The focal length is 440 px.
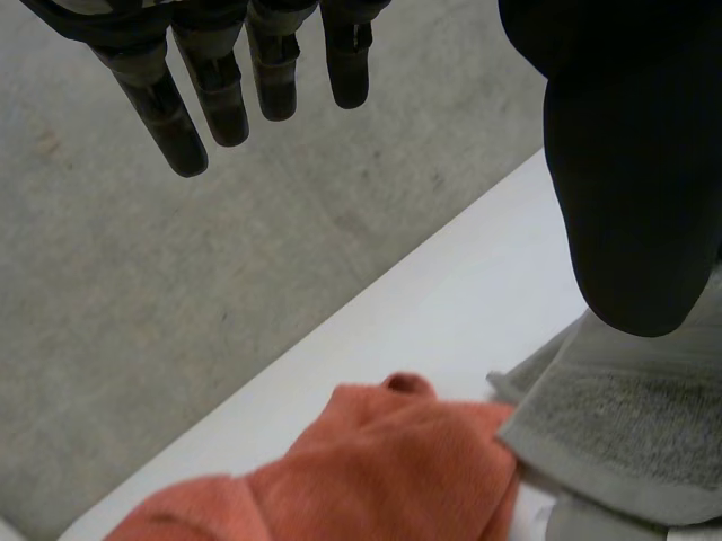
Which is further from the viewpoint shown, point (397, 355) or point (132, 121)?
point (132, 121)

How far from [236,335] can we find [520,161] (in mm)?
606

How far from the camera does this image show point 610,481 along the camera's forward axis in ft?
0.728

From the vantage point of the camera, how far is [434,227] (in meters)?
0.775

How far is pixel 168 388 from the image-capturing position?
620 mm

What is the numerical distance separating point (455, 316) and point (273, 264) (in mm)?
316

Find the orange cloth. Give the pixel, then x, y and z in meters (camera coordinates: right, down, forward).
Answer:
(382, 462), at (0.012, 0.107, 0.250)

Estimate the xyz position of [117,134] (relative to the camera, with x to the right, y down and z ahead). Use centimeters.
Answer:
(-32.1, -18.4, 57.8)

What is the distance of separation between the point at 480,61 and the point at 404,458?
756 millimetres

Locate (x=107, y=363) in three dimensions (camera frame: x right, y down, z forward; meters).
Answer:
(-0.341, 0.120, 0.588)

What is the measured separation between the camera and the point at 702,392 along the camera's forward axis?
231 millimetres

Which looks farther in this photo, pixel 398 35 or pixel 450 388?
pixel 398 35

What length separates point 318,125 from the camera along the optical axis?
2.245ft

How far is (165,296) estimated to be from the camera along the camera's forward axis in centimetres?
61.2

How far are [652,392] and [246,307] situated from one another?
531 millimetres

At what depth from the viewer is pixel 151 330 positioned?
60.7 centimetres

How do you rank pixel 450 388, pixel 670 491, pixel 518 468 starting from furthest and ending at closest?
pixel 450 388 → pixel 518 468 → pixel 670 491

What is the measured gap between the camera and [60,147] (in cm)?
55.4
